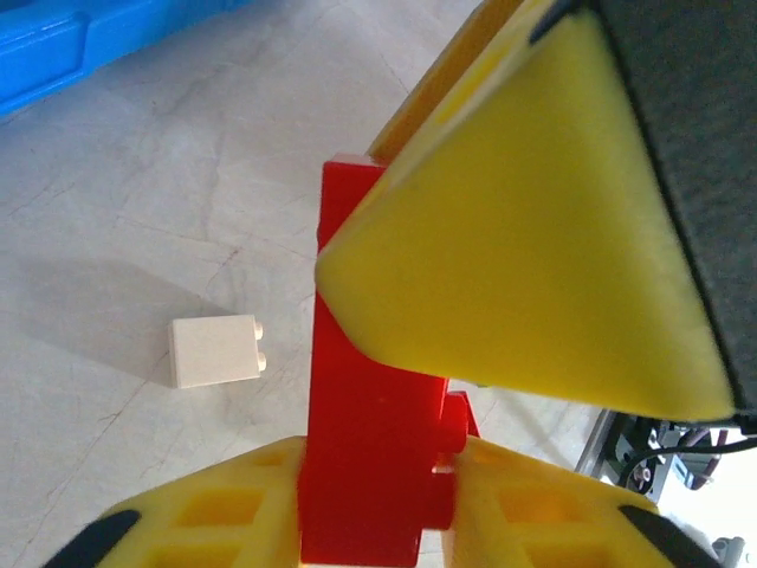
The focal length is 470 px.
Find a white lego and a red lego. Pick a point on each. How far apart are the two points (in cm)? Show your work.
White lego: pixel (214, 349), depth ≈ 21.8 cm
Red lego: pixel (382, 423), depth ≈ 7.5 cm
Difference in the image plane ≈ 7.6 cm
Depth difference = 21.8 − 7.5 = 14.3 cm
Distance = √(difference in the image plane² + depth difference²) = √(7.6² + 14.3²) = 16.2 cm
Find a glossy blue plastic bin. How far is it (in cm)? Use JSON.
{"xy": [56, 42], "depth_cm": 18.0}
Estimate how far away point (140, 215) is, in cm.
22.8
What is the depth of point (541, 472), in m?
0.073
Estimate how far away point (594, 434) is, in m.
0.369
